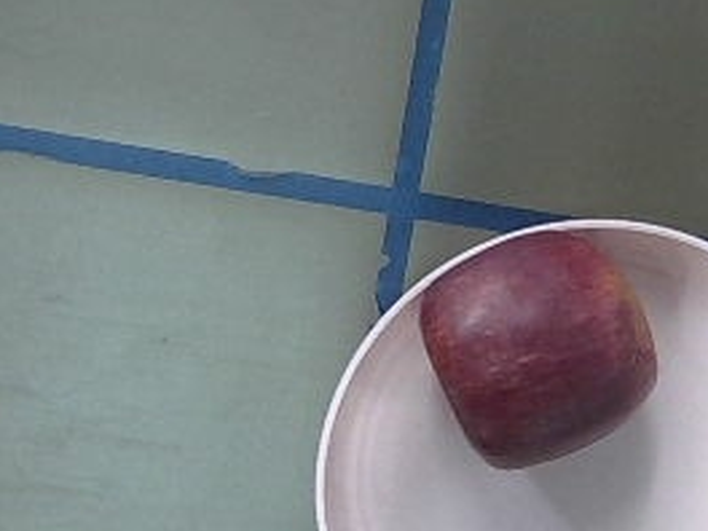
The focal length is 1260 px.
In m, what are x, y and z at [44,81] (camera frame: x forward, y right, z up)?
(0.460, -0.108, 0.065)

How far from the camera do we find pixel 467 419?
0.395 m

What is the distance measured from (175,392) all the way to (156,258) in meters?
0.051

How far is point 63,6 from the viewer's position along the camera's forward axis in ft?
1.494

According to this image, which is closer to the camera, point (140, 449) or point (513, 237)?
point (513, 237)

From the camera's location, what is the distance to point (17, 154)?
0.464 m

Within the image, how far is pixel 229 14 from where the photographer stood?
1.484 feet

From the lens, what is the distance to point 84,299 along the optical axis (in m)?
0.471

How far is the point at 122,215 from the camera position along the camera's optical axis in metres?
0.466

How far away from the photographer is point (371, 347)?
0.435 metres

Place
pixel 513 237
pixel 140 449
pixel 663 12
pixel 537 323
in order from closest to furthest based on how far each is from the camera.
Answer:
pixel 537 323 → pixel 513 237 → pixel 663 12 → pixel 140 449

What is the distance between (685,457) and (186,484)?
189mm

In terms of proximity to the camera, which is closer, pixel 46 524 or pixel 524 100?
pixel 524 100

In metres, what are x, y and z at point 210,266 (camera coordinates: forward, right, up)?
(0.467, -0.052, -0.001)

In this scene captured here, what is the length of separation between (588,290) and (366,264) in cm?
10.3

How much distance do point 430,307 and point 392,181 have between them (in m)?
0.070

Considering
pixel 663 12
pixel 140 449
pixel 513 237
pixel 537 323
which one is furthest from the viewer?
pixel 140 449

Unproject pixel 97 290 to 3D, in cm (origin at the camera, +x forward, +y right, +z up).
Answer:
(47.0, -9.3, -1.0)

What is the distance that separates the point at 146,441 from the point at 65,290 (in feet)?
0.207

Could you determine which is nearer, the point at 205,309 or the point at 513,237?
the point at 513,237

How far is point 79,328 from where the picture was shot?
473 millimetres

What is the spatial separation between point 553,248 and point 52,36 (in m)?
0.193

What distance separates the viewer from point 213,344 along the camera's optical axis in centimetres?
47.1
